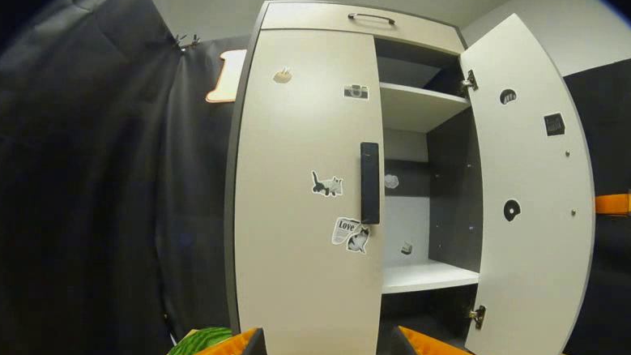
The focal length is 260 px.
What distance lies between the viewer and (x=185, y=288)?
2.446ft

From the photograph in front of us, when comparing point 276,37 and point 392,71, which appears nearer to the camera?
point 276,37

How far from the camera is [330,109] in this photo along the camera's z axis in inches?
17.65

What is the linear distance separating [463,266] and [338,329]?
0.351 metres

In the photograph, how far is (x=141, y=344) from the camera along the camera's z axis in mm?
541

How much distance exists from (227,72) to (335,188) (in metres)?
0.773

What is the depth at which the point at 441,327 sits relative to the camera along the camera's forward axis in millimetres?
525

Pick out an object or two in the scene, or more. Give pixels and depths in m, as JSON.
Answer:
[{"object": "black vertical bar handle", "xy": [369, 182], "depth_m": 0.400}, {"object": "tall double-door shoe cabinet", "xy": [326, 190], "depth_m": 0.417}, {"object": "green striped ball", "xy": [199, 342], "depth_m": 0.445}]

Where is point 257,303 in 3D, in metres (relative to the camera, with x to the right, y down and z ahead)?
(-0.100, 0.236, 0.379)

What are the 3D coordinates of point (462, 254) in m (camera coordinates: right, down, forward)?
(0.355, 0.198, 0.522)

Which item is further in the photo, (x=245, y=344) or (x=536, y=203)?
(x=536, y=203)

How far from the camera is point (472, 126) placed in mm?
505

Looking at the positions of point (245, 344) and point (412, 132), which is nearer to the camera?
point (245, 344)

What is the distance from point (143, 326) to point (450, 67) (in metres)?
1.289

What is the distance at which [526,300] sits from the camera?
0.285m

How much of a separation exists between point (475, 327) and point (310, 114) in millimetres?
609

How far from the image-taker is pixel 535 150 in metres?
0.320

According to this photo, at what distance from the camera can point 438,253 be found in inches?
24.79
